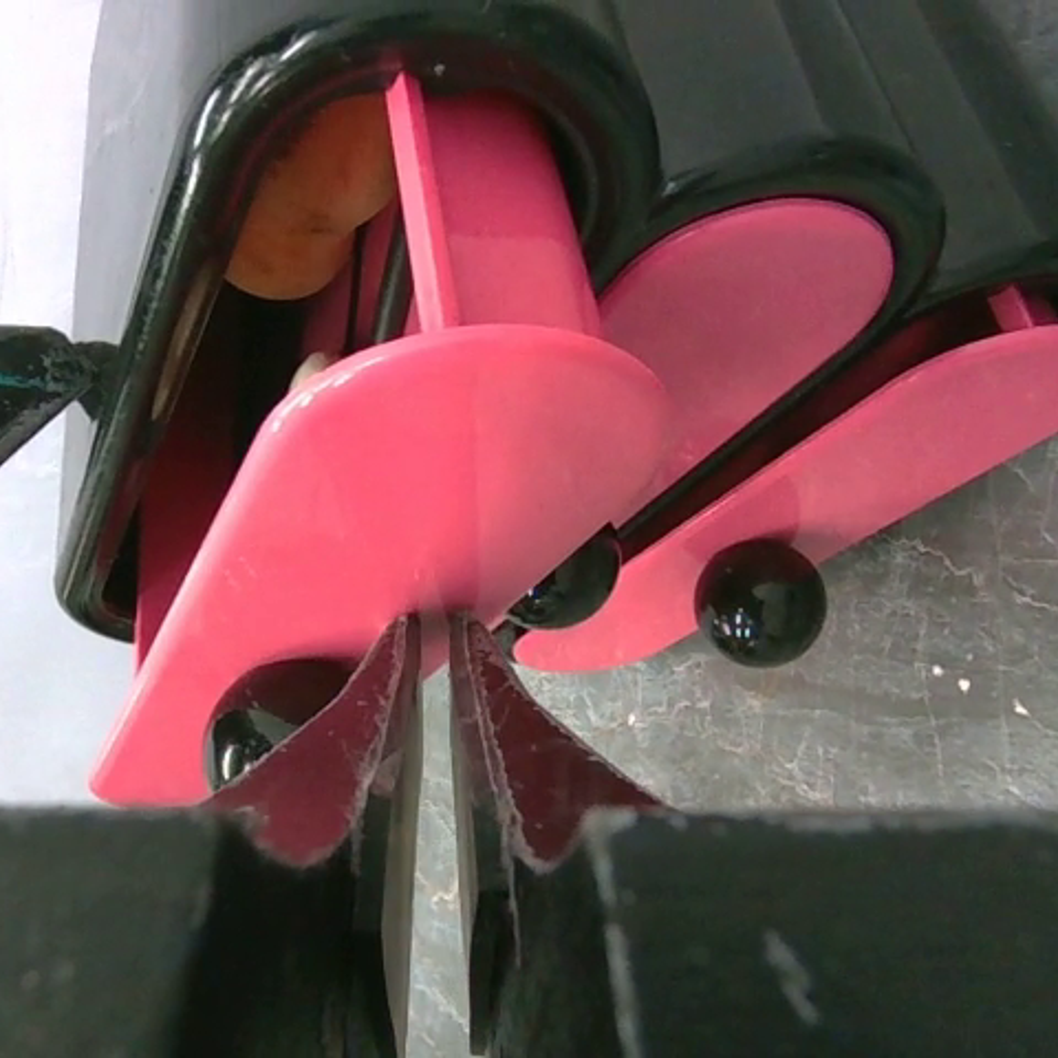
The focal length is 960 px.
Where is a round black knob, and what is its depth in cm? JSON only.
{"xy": [757, 585], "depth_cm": 21.9}
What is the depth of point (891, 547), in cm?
23.6
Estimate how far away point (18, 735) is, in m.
0.614
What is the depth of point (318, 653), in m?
0.155
